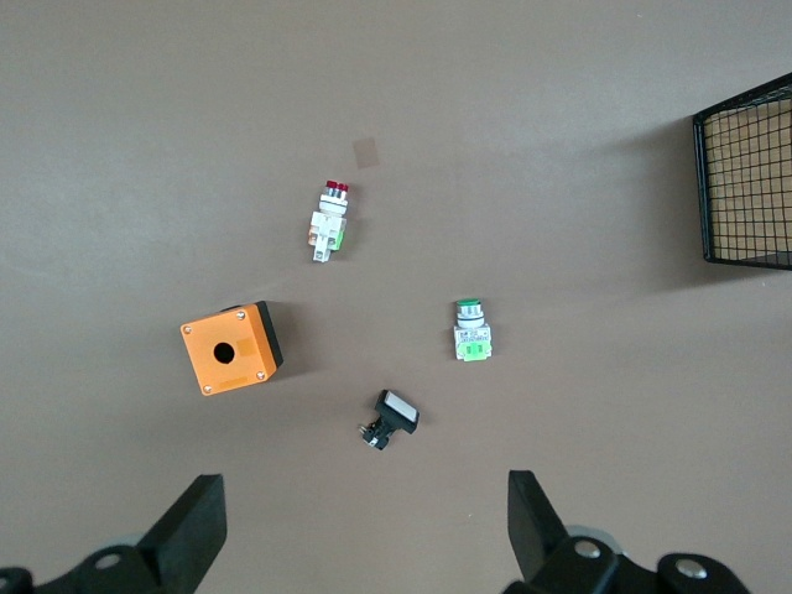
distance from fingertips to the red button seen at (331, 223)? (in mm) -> 356mm from the fingertips.
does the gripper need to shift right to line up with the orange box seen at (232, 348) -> no
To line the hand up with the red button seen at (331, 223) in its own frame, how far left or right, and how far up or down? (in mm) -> Move the gripper 60mm left and 113mm up.
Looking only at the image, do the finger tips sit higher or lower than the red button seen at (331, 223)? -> The finger tips are lower in the image.
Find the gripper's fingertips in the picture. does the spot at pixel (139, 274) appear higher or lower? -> The spot at pixel (139, 274) is higher in the picture.
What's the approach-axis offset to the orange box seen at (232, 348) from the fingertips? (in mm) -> I'd say 318mm.
